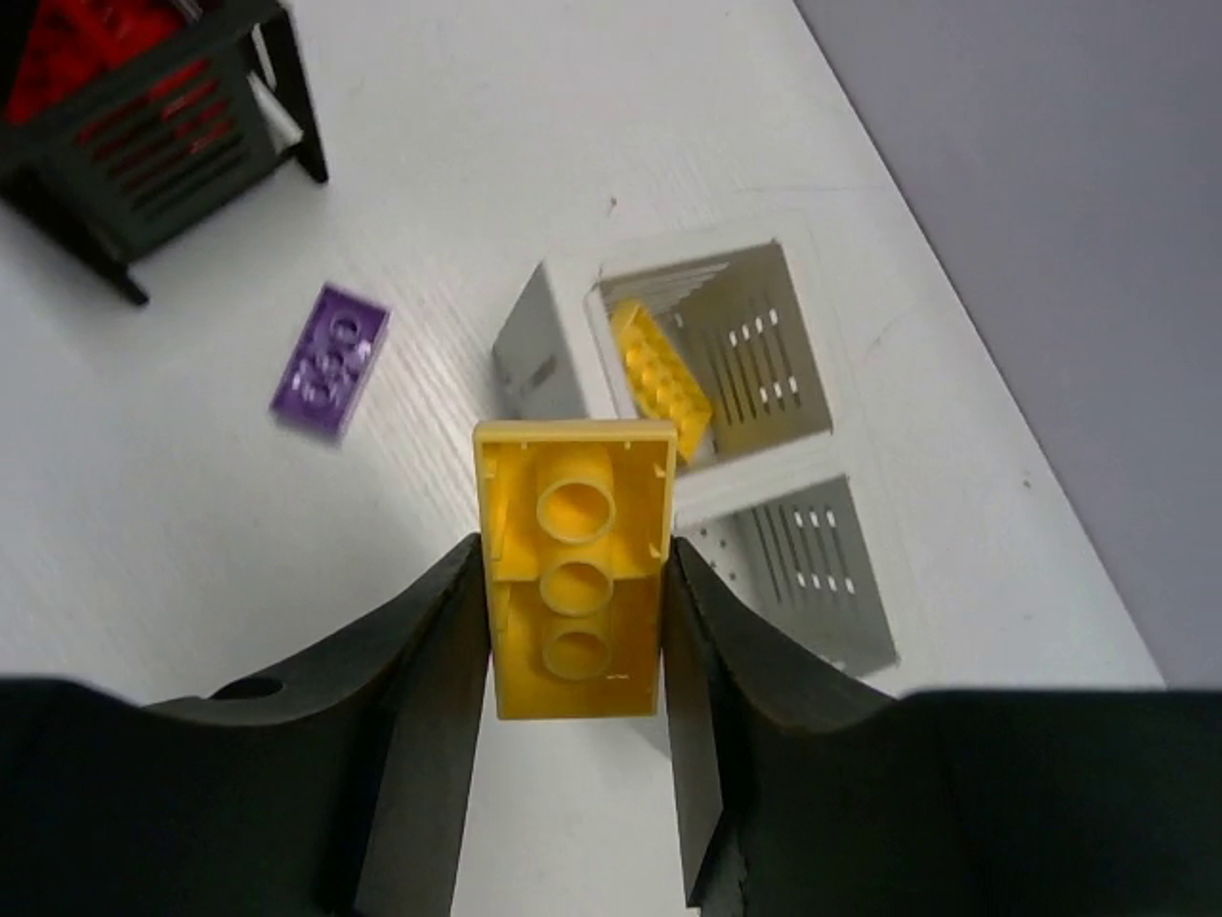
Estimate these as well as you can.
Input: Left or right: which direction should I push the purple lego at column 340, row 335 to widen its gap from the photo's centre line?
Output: Left.
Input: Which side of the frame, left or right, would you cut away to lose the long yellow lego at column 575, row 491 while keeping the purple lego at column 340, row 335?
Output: Right.
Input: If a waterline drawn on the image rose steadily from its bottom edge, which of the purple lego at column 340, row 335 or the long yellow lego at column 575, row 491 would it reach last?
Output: The purple lego.
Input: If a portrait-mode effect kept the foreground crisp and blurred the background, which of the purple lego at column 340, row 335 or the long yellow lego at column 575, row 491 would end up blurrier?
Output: The purple lego.
